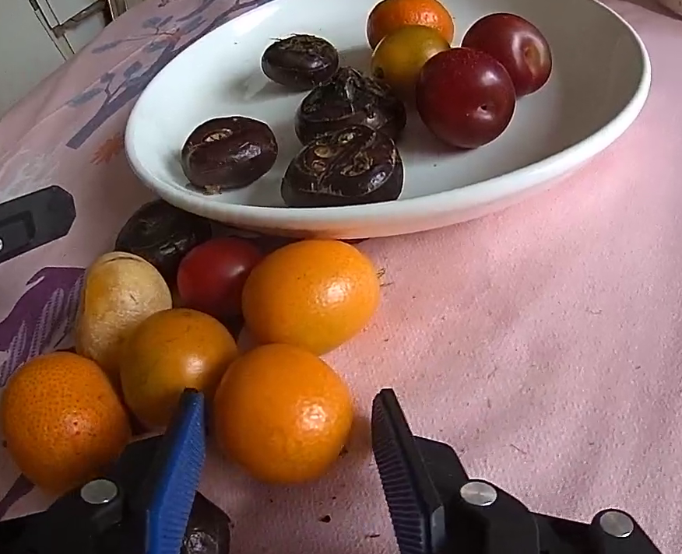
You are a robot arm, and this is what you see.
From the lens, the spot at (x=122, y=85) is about 14.3 inches away.
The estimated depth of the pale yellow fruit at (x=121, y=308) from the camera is 5.6 inches.
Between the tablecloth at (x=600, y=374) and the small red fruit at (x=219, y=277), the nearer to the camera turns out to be the tablecloth.
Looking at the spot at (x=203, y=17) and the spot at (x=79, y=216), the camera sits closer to the spot at (x=79, y=216).
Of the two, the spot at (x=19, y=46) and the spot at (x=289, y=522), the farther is the spot at (x=19, y=46).
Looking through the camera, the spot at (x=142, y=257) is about 6.8 inches away.
